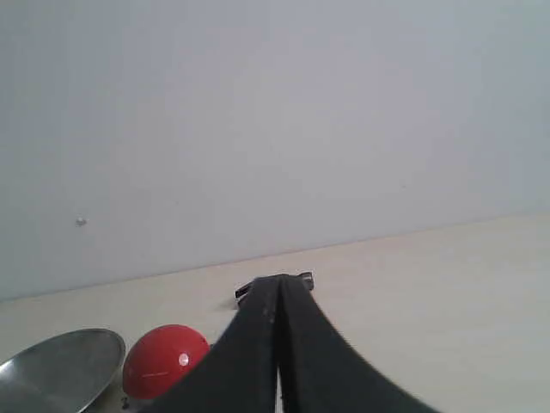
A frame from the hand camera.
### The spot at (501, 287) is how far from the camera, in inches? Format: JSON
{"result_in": 20}

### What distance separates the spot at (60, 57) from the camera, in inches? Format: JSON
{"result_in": 25}

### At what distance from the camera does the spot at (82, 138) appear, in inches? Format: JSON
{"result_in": 26}

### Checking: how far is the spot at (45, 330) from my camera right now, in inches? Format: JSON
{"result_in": 26}

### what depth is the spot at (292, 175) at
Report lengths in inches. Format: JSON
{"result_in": 27}

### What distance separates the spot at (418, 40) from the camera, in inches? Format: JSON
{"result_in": 24}

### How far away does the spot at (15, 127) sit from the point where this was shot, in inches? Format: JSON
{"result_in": 26}

